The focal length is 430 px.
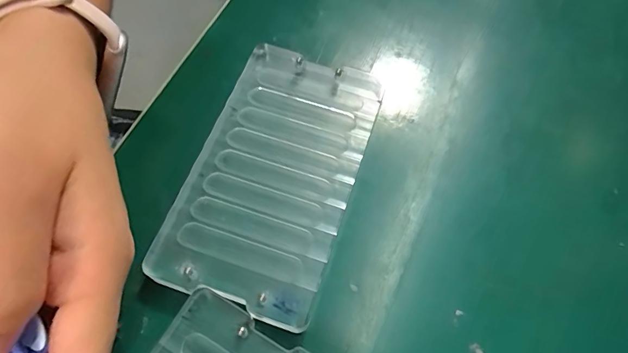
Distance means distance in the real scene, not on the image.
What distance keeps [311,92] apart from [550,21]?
5.92 inches

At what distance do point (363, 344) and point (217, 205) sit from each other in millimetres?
82

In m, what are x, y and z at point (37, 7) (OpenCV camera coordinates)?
(-0.102, -0.062, 0.157)

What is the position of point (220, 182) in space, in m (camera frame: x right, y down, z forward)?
(-0.040, 0.003, 0.184)

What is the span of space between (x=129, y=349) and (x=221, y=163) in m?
0.08

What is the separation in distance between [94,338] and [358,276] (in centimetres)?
9.8

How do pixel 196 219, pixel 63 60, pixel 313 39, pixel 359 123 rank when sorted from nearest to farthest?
pixel 63 60, pixel 196 219, pixel 359 123, pixel 313 39

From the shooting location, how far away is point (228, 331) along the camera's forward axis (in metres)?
0.16

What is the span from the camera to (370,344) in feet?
0.55

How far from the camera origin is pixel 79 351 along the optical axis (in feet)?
0.41

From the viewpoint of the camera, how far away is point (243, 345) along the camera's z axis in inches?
6.08

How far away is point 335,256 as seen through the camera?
0.585 ft

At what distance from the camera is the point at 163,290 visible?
6.83 inches

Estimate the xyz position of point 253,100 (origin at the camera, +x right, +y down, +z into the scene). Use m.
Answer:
(-0.029, -0.036, 0.203)

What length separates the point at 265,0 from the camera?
0.24 meters

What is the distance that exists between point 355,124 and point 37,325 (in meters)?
0.14

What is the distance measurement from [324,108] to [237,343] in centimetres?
10.9

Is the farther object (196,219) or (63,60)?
(196,219)

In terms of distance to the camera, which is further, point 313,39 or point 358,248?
point 313,39

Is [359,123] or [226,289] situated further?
[359,123]

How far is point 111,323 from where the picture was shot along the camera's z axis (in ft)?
0.43

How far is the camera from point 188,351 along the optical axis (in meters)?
0.15

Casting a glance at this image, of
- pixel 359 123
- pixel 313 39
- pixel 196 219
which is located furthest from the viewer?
pixel 313 39
